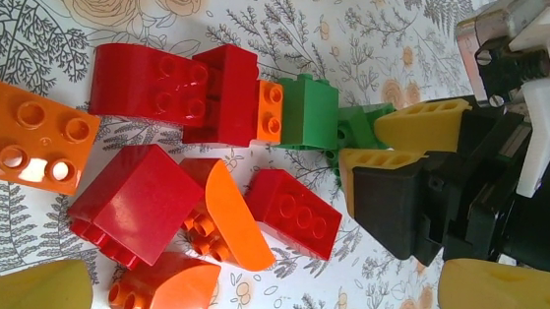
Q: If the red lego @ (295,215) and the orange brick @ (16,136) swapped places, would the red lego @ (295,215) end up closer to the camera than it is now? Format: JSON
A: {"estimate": "yes"}
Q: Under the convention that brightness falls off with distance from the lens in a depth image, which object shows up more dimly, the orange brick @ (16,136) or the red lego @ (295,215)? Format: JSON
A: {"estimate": "the red lego"}
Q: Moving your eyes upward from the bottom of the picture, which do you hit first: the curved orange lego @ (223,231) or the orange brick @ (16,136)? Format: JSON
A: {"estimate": "the curved orange lego"}
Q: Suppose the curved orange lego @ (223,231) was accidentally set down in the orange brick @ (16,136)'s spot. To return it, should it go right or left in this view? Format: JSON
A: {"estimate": "right"}
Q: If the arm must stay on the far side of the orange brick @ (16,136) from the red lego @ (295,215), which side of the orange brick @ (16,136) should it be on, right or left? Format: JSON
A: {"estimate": "left"}
